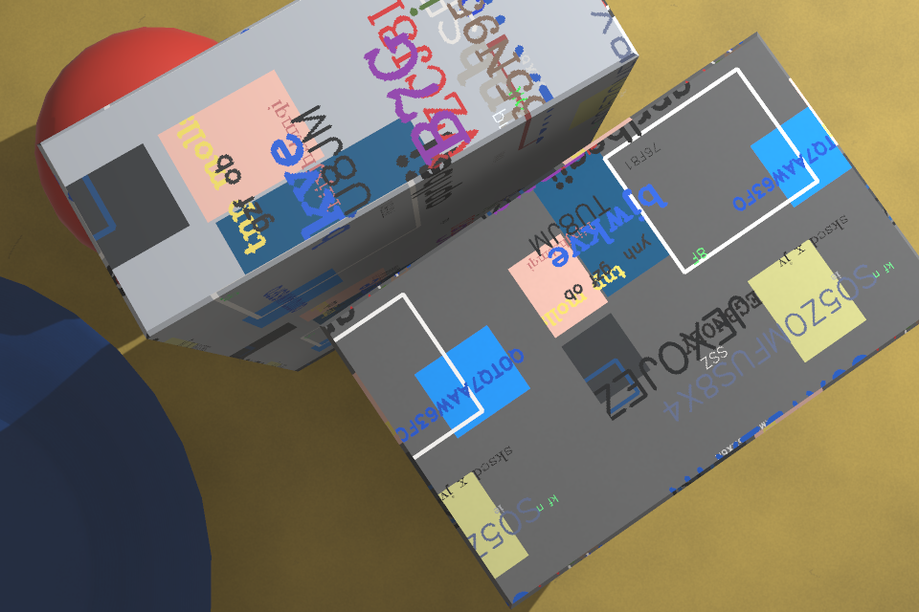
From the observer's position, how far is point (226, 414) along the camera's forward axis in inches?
13.90

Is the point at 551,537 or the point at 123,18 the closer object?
the point at 551,537

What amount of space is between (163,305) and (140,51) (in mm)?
151

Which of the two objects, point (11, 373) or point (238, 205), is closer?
point (238, 205)

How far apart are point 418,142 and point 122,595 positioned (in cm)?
22.1

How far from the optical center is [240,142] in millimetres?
176

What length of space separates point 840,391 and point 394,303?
0.691 feet

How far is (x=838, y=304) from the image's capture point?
19.7 centimetres

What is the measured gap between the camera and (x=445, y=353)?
0.20 meters

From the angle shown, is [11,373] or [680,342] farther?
[11,373]

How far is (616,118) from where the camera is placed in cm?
36.3

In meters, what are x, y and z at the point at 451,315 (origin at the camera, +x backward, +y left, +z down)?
(-0.196, 0.001, 0.002)

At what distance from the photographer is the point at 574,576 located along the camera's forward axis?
35.0 centimetres

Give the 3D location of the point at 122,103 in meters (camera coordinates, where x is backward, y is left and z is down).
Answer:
(-0.177, 0.054, -0.032)

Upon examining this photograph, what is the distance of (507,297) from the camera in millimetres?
197

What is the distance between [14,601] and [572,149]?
232 millimetres

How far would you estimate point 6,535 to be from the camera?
345 mm
